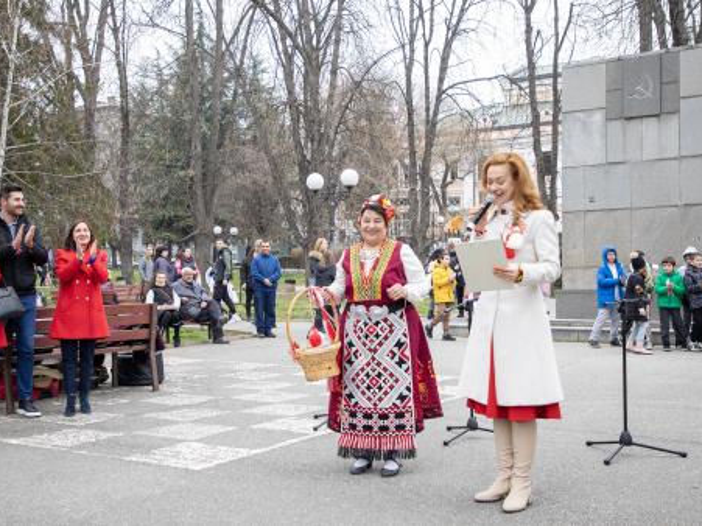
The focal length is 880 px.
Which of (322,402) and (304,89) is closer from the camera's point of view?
(322,402)

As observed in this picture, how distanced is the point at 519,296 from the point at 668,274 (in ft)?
35.9

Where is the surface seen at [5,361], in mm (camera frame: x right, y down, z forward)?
(-3356, 961, 8417)

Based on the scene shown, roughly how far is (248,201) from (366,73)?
977 inches

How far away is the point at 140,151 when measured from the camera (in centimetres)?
4043

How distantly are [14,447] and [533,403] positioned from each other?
4143 mm

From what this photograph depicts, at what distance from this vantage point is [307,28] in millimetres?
26125

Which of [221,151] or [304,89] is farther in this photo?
[221,151]

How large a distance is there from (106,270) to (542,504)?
4.93 meters

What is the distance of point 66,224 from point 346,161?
63.0ft

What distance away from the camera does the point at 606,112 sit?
17388 mm

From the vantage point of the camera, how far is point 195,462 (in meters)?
6.19

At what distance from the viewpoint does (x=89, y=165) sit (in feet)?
79.8

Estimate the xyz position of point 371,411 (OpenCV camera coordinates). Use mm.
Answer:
(133, 985, 5843)

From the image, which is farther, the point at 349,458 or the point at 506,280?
the point at 349,458

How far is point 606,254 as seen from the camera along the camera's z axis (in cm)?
1472

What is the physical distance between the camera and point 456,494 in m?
5.39

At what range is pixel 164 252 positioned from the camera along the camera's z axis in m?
18.5

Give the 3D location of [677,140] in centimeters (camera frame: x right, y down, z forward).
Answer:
(604, -226, 1657)

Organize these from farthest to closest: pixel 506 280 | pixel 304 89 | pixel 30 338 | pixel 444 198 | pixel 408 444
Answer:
pixel 444 198, pixel 304 89, pixel 30 338, pixel 408 444, pixel 506 280

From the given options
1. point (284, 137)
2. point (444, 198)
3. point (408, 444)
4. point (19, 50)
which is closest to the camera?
point (408, 444)

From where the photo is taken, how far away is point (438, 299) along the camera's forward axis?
54.9 ft

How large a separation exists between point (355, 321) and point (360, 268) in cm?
36
